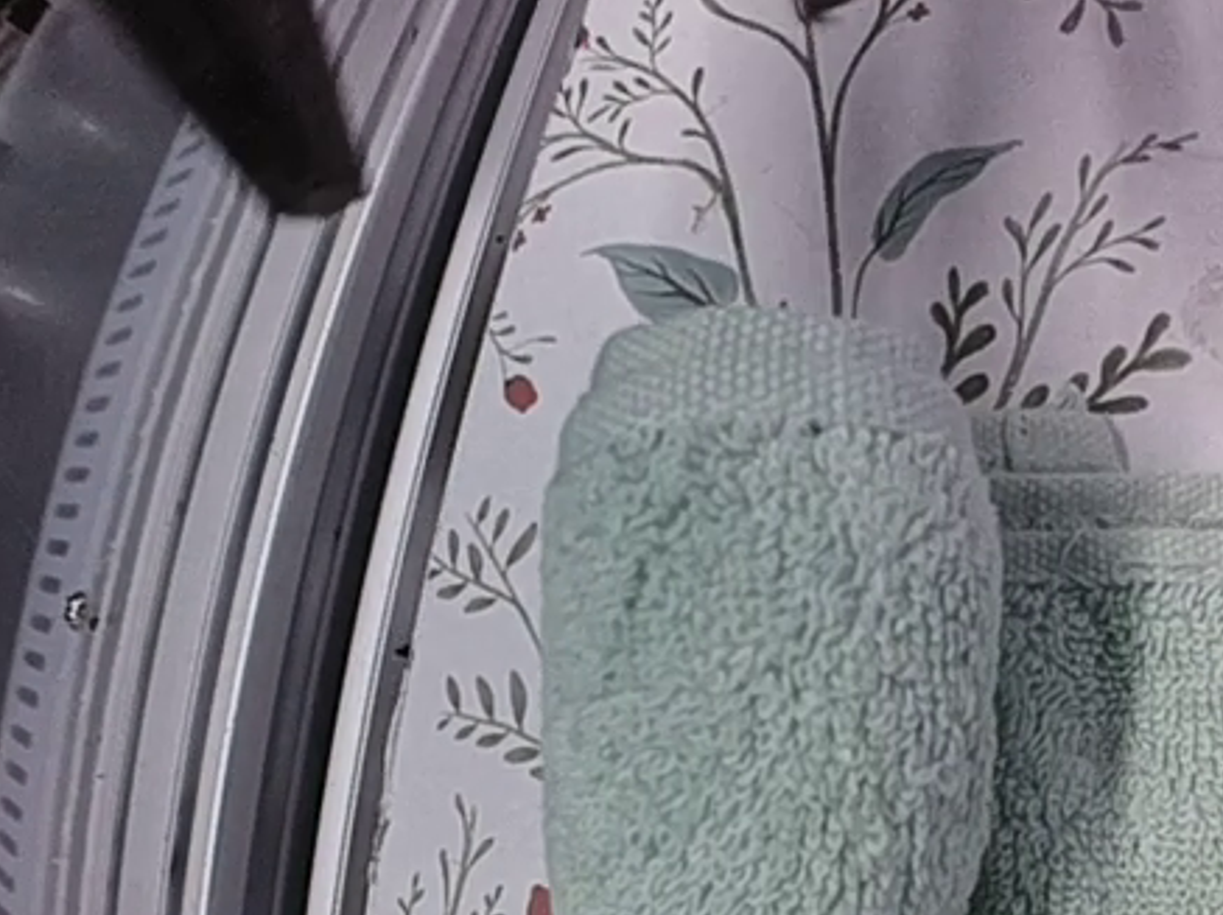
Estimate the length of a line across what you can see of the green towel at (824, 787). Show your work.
True size ≈ 3.9 cm
Opposite edges: (549, 787), (986, 787)
Size in pixels = 986 - 549 = 437 px
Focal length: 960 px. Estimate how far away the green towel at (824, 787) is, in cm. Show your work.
Depth = focal length * true size / size in pixels = 960 * 3.9 / 437 = 8.6 cm
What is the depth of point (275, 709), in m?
0.187
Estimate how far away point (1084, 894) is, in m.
0.094
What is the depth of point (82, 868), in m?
0.198
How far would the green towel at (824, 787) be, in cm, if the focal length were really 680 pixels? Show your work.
Depth = focal length * true size / size in pixels = 680 * 3.9 / 437 = 6.1 cm
